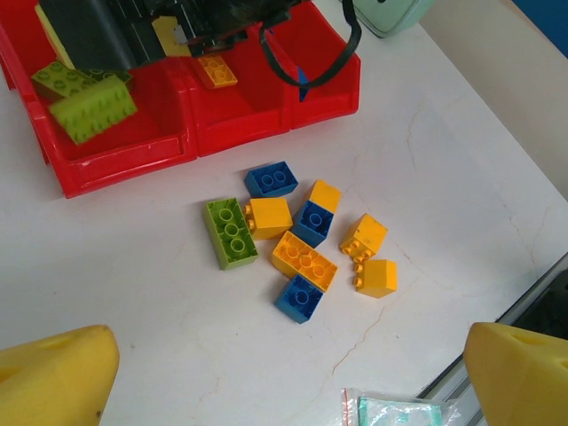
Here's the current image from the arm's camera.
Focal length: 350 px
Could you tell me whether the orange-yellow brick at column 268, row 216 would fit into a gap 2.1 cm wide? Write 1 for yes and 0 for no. 0
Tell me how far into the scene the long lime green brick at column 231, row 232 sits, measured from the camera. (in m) approx. 0.332 m
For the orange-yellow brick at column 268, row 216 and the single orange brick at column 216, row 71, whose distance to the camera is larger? the single orange brick
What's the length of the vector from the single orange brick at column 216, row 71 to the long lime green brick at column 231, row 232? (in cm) approx. 20.3 cm
